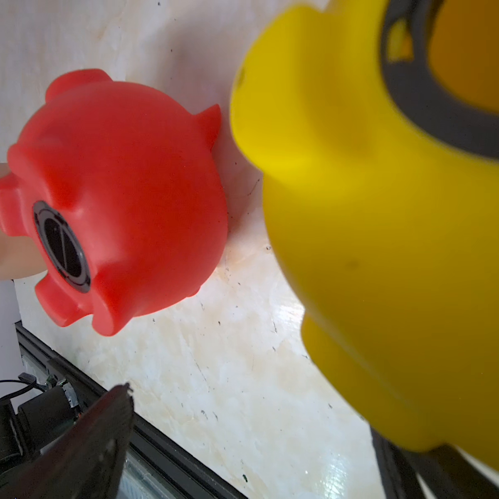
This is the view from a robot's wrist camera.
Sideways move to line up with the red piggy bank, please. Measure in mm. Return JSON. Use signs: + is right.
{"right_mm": -54}

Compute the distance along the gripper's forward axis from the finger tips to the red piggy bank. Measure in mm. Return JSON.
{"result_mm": 42}

